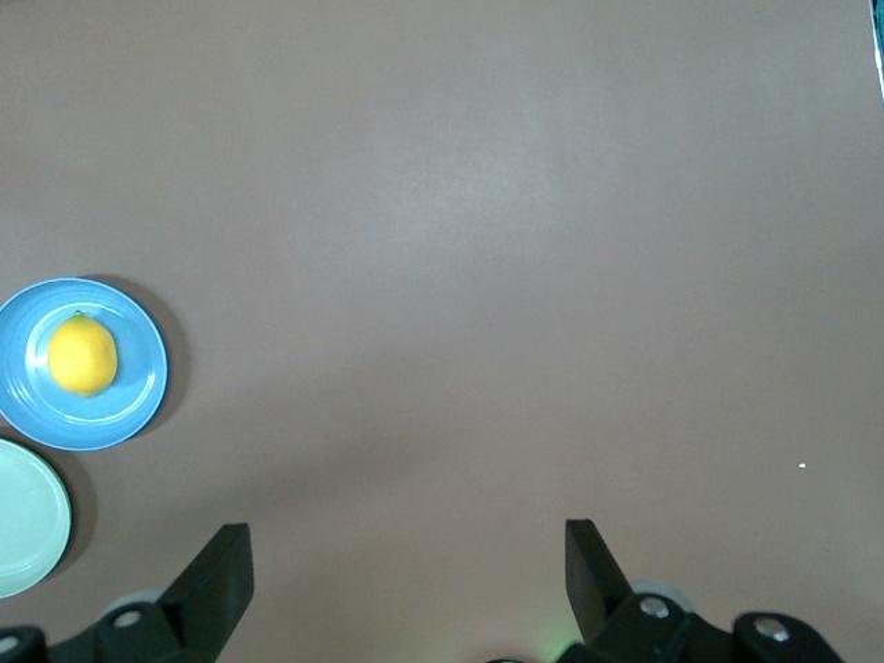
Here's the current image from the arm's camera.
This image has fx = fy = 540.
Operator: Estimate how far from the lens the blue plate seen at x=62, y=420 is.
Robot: 614 mm.
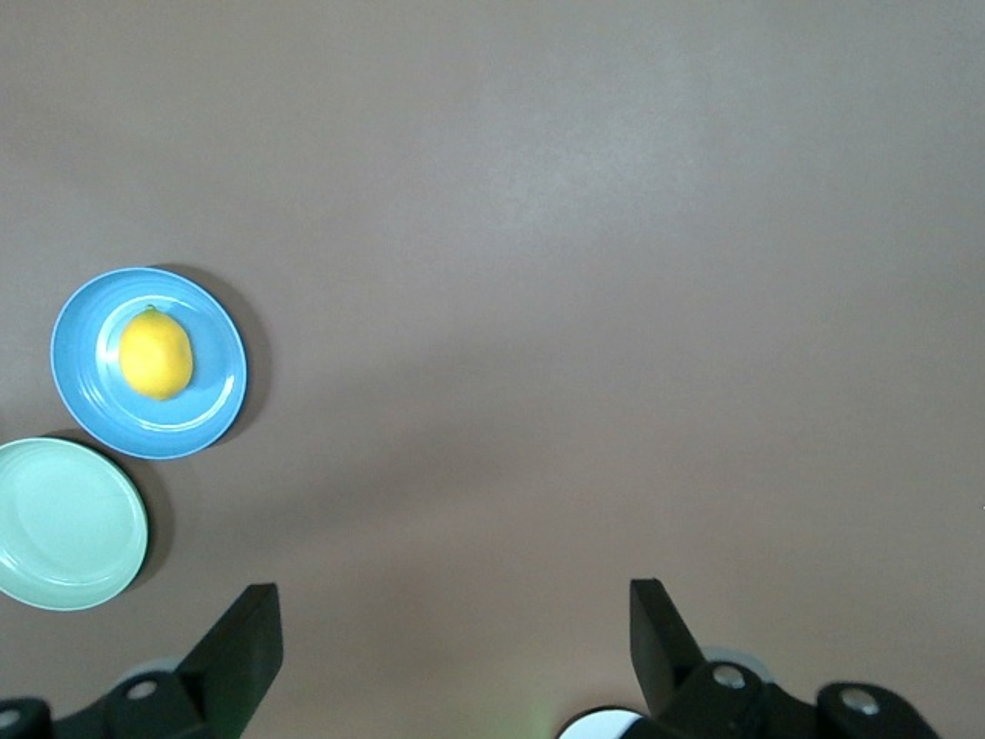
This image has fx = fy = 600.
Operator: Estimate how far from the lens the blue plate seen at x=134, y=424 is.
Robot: 623 mm.
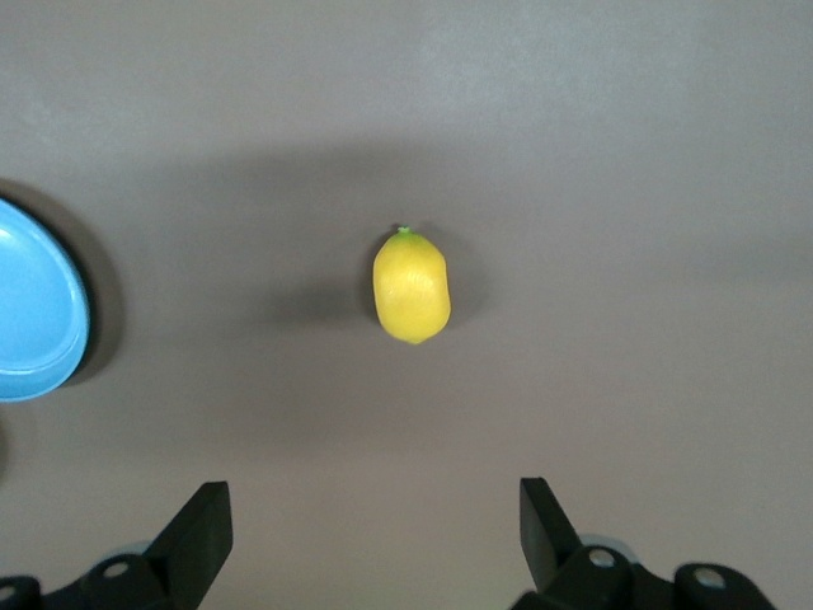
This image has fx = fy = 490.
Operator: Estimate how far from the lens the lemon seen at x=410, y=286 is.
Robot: 360 mm.
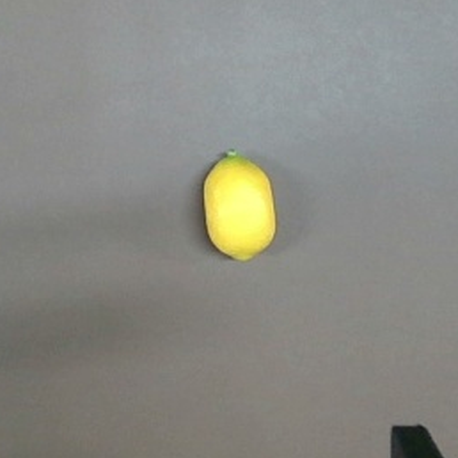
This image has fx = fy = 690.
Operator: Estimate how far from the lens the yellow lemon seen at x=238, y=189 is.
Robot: 561 mm.
